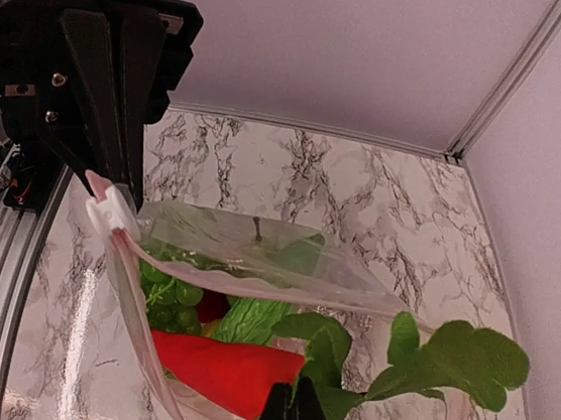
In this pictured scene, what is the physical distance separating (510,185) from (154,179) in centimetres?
61.0

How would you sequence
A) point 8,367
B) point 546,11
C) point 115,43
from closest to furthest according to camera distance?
point 115,43
point 8,367
point 546,11

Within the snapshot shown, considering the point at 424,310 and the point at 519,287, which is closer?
the point at 424,310

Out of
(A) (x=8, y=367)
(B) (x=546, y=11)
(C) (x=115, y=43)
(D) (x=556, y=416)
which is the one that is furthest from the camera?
(B) (x=546, y=11)

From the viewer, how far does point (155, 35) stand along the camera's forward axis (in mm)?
124

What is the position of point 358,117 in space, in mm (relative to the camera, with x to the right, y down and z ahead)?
(155, -185, 665)

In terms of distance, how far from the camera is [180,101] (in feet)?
2.038

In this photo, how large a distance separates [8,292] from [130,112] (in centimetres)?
38.6

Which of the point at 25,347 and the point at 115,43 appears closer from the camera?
the point at 115,43

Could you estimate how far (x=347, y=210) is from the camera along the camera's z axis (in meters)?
0.519

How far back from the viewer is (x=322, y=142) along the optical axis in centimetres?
59.4

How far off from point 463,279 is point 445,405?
8.05 inches

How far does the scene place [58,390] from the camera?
0.290 m

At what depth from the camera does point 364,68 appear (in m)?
0.578

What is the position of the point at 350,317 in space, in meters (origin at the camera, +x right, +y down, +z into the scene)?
(0.089, 0.136, 0.420)

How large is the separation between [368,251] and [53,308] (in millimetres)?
424

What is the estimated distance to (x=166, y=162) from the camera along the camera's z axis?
499mm

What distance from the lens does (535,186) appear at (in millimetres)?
488

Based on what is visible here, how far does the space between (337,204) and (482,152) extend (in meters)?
0.372

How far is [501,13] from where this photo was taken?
1.507ft

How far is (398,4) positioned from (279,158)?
0.326 m

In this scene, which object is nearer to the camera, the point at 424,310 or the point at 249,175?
the point at 424,310

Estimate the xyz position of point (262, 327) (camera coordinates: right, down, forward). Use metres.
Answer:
(-0.013, 0.083, 0.237)
